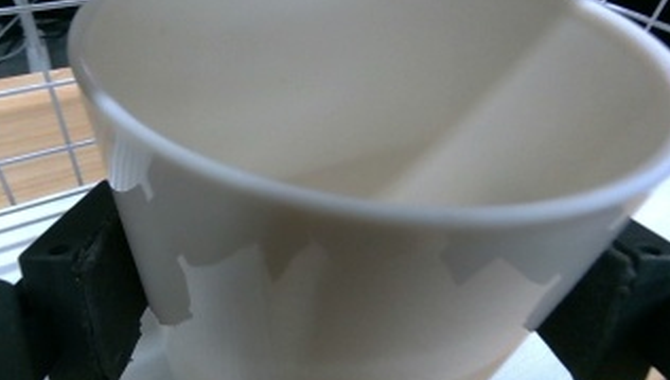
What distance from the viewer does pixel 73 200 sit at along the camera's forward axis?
6.83 inches

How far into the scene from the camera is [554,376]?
14.2 centimetres

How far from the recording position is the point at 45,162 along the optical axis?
0.664 feet

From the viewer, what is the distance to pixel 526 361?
0.14 metres

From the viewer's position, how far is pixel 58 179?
196 mm

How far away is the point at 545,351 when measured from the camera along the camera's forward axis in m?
0.15

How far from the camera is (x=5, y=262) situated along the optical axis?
5.73 inches

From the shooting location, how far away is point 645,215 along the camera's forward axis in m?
0.21

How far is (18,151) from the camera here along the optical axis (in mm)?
208
